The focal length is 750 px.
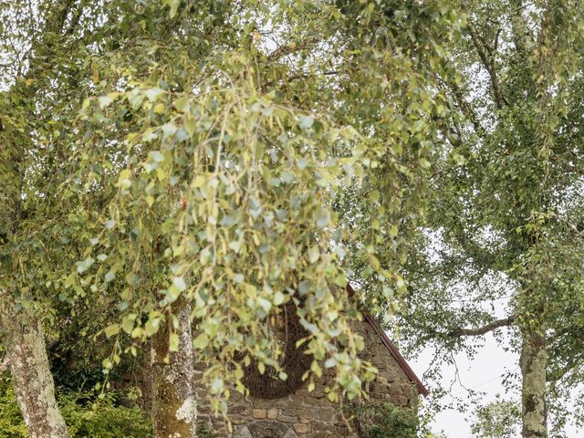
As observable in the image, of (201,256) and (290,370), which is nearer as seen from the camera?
(201,256)

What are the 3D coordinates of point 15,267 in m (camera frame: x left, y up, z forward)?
(2.37, -0.42, 6.48)

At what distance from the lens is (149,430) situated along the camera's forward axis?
10469 mm

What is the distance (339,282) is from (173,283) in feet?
2.68

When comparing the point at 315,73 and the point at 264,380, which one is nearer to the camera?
the point at 315,73

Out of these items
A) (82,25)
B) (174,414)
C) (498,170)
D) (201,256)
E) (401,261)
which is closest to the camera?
(201,256)

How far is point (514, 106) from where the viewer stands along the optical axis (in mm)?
11883

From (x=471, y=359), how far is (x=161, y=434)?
400 inches

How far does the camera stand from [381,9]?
5715mm

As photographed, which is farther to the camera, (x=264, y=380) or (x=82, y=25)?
(x=264, y=380)

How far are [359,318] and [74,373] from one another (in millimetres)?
8294

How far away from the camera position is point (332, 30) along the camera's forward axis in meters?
6.16

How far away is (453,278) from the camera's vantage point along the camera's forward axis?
15453 millimetres

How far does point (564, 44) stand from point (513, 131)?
5.13 m

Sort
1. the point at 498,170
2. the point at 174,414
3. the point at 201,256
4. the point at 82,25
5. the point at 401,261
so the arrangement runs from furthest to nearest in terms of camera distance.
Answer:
the point at 498,170 > the point at 82,25 > the point at 174,414 > the point at 401,261 > the point at 201,256

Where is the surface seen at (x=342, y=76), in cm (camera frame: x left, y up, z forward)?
(-43, 120, 635)

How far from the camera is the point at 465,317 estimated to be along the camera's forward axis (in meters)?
15.4

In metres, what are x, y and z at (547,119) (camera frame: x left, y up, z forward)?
(-3.09, 1.20, 9.12)

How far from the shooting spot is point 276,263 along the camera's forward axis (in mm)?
3697

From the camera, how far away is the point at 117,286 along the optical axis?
8117 mm

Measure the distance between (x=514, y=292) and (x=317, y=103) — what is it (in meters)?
8.45

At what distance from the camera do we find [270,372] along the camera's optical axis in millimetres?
11844

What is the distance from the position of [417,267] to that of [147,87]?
11.2 meters
